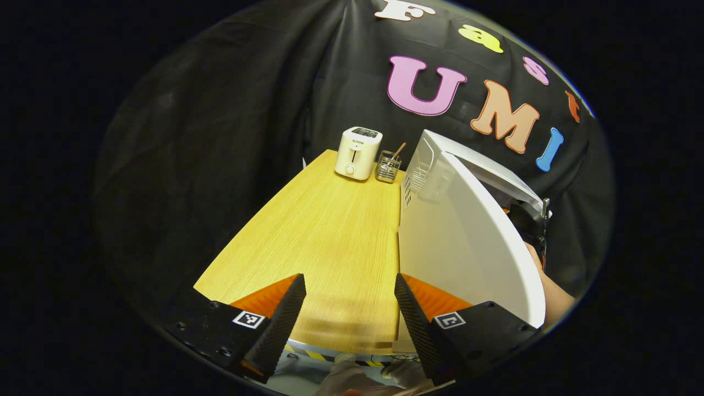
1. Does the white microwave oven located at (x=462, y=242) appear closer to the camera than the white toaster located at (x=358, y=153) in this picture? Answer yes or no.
yes
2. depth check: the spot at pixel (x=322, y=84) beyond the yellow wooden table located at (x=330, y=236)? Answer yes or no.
yes
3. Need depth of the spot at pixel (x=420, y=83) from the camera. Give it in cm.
approximately 52.4 centimetres
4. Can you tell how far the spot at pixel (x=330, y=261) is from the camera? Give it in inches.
approximately 12.3 inches
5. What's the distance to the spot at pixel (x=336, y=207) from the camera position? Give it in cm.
approximately 45.2 centimetres
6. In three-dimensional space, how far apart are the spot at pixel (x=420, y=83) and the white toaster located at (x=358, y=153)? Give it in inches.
approximately 17.9 inches
